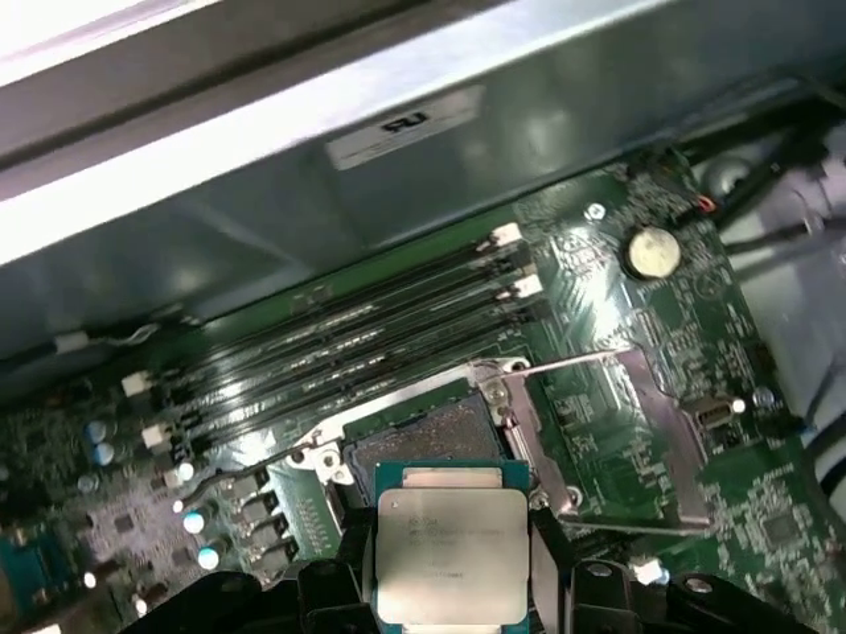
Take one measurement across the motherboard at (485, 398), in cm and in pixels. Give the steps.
Actual size ≈ 30.3 cm
Edge pixels: (27, 400), (782, 397)
Size in pixels = √((782 − 27)² + (400 − 397)²) = 755 px
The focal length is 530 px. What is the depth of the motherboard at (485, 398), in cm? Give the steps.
Distance from the camera = focal length × actual size / size in pixels = 530 × 30.3 / 755 = 21.3 cm
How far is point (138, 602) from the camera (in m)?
0.203
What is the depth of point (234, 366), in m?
0.206
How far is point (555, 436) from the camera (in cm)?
20.9
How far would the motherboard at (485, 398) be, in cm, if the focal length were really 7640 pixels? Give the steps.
Distance from the camera = focal length × actual size / size in pixels = 7640 × 30.3 / 755 = 306.6 cm
